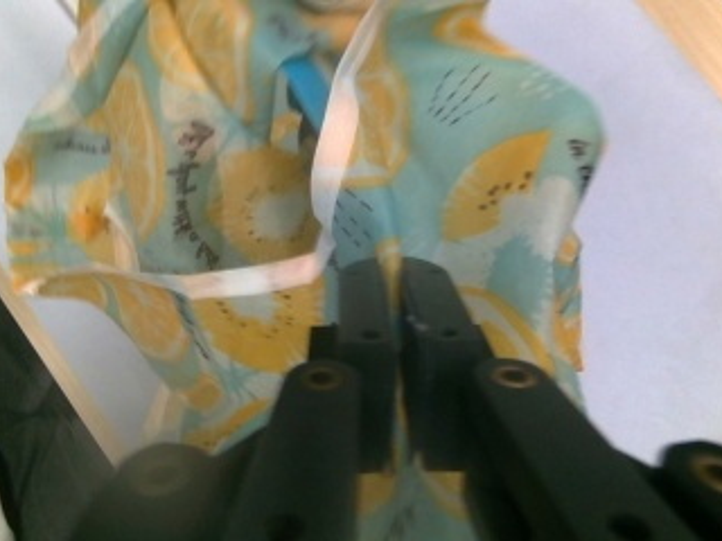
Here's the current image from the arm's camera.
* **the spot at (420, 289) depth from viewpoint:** 9.2 cm.
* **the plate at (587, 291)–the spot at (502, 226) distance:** Not found.
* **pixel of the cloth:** (499, 192)
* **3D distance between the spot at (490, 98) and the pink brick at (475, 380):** No pink brick visible.
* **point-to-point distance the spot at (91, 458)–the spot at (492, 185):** 52.5 cm.
